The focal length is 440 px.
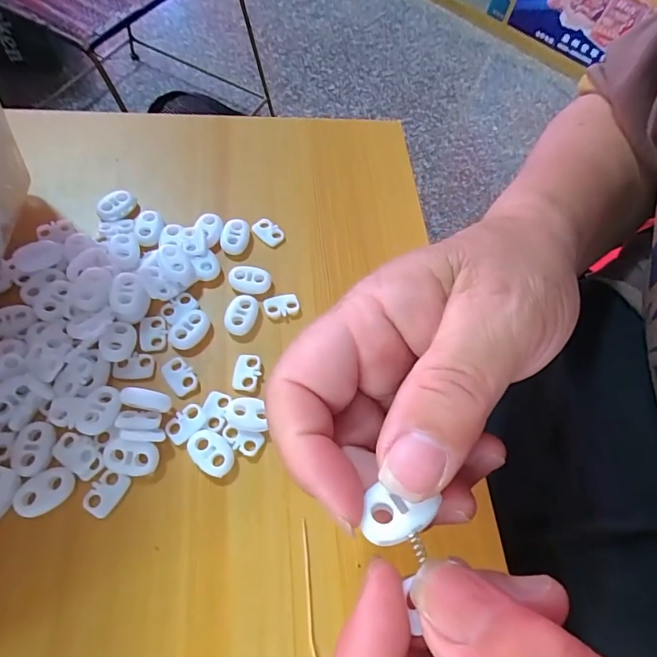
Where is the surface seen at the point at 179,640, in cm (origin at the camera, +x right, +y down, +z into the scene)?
(-5.6, 11.7, 16.3)

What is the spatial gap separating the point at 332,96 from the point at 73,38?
0.655 metres

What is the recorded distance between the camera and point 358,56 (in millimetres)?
1282

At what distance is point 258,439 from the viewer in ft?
0.647

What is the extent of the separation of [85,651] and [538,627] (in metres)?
0.160

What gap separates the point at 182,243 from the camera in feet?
0.761

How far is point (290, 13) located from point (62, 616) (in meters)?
1.656

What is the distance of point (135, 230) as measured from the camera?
23.8cm

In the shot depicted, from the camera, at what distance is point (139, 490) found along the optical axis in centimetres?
18.5

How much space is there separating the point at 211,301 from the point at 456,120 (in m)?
1.146

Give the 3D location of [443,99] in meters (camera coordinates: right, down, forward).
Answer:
(0.315, -0.625, 1.190)

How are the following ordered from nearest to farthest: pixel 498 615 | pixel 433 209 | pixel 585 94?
pixel 498 615, pixel 585 94, pixel 433 209

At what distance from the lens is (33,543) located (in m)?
0.170

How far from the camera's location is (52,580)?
167 mm

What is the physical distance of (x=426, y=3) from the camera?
4.673 feet

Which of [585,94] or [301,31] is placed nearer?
[585,94]

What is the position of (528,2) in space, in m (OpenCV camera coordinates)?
(0.575, -0.939, 1.254)

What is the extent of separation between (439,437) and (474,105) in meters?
1.329

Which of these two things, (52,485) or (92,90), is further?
(92,90)

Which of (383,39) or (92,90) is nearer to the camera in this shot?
(92,90)

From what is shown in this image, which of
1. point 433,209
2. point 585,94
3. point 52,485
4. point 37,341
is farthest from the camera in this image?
point 433,209

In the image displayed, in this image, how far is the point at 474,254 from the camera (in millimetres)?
129

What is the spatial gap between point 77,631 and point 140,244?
0.577 ft
